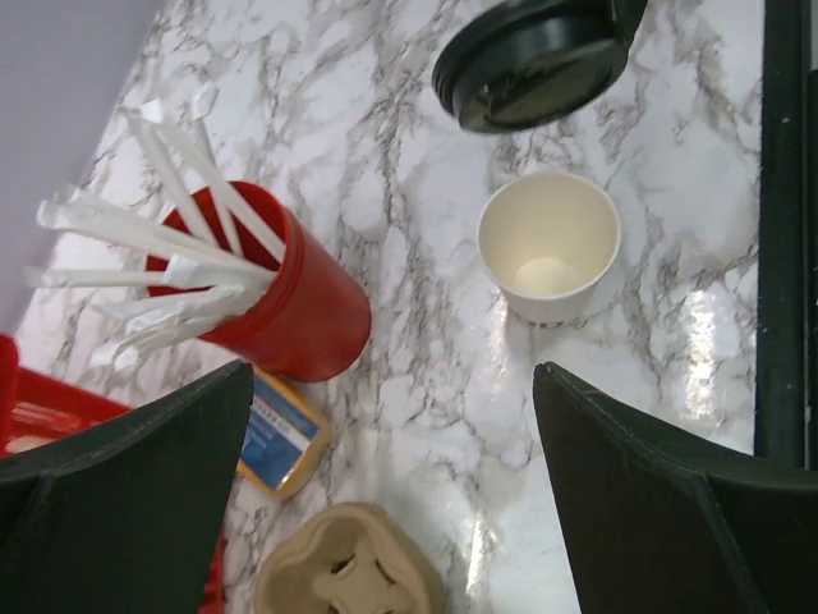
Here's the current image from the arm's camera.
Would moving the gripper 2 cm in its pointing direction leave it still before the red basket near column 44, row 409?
yep

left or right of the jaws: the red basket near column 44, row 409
Left.

